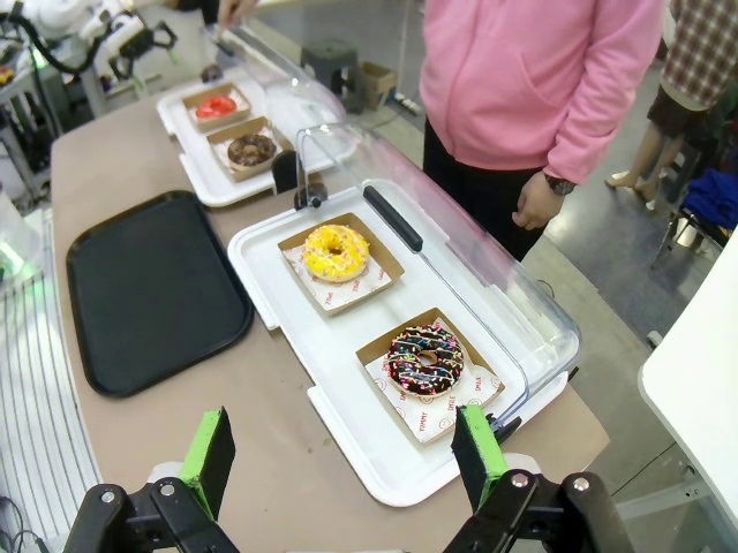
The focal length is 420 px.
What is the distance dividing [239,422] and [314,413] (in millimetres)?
93

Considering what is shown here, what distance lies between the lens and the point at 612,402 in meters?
1.425

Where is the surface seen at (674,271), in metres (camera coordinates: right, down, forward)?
(1.680, -0.075, 1.877)

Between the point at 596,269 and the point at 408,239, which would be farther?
the point at 596,269

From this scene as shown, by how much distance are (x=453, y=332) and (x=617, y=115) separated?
44.0cm

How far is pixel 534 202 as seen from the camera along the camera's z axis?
2.325 ft

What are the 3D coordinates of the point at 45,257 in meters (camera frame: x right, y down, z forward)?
(-0.765, -0.065, 0.775)

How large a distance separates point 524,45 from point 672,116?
6.112 ft

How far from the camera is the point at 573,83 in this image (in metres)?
0.575

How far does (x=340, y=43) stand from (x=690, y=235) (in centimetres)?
247.8

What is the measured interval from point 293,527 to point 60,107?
292.4 centimetres

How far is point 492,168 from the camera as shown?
0.780 m

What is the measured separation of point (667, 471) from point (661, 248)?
1153 millimetres

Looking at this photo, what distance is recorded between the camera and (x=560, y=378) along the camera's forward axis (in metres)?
0.498

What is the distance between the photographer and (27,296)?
27.84 inches

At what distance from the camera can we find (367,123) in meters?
2.453

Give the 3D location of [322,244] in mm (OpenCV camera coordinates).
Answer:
(-68, -58, 595)

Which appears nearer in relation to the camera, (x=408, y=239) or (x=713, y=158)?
(x=408, y=239)

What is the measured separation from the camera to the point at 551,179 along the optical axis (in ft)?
2.187

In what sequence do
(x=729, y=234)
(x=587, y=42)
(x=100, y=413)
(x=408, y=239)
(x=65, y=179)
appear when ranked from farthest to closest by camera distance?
(x=729, y=234) > (x=65, y=179) > (x=587, y=42) > (x=100, y=413) > (x=408, y=239)

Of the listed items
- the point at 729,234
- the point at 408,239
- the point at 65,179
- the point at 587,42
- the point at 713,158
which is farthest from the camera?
the point at 713,158

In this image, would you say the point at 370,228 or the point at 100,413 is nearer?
the point at 100,413

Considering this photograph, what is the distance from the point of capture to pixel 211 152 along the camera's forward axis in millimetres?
767
